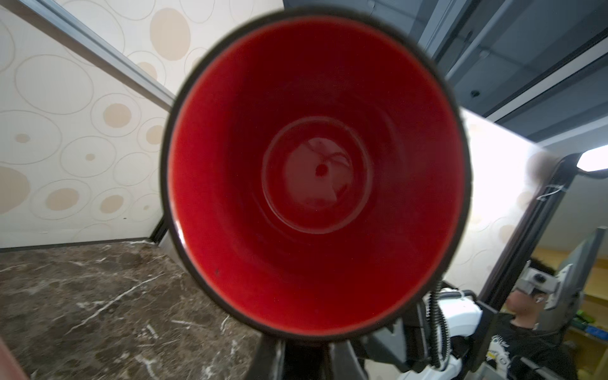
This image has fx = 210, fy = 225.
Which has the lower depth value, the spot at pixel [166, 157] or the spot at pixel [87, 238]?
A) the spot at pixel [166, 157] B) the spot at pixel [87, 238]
A
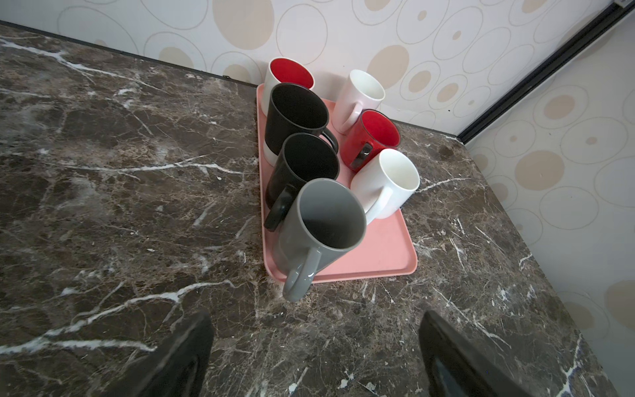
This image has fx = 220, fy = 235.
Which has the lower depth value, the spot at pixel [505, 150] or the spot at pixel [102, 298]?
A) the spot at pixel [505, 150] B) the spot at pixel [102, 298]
B
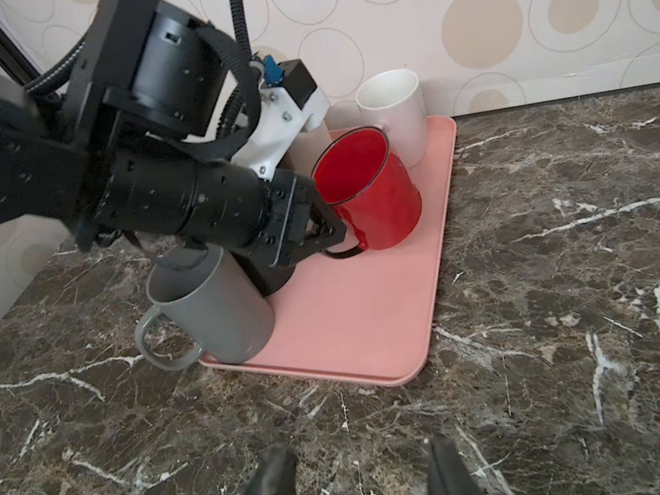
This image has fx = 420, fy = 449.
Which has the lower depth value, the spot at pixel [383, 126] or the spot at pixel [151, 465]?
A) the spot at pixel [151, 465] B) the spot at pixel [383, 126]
A
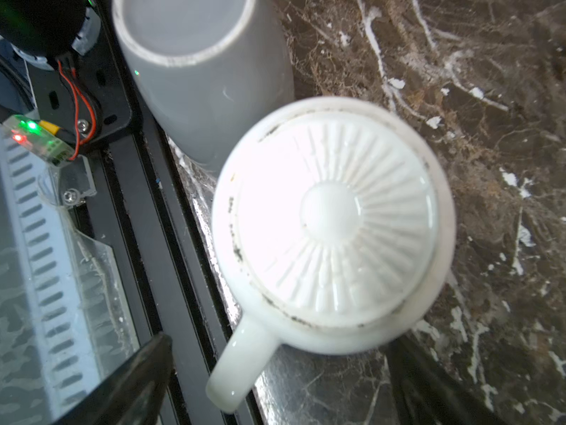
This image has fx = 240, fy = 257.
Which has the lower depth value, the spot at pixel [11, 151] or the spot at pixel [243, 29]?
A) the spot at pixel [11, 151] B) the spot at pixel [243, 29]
B
